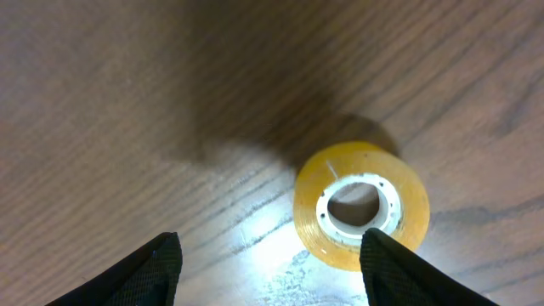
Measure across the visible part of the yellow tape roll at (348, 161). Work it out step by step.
Physical span: about 5.5 cm
Edge pixels: (296, 227), (419, 180)
Span in pixels = sqrt((419 - 296)^2 + (227 - 180)^2) = 132 px
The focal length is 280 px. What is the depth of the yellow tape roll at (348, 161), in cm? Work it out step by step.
Depth = focal length * physical span / span in pixels = 280 * 5.5 / 132 = 11.7 cm
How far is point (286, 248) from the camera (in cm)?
14.1
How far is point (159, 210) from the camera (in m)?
0.143
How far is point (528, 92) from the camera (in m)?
0.117
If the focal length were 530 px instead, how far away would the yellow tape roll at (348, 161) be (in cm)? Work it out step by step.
Depth = focal length * physical span / span in pixels = 530 * 5.5 / 132 = 22.1 cm
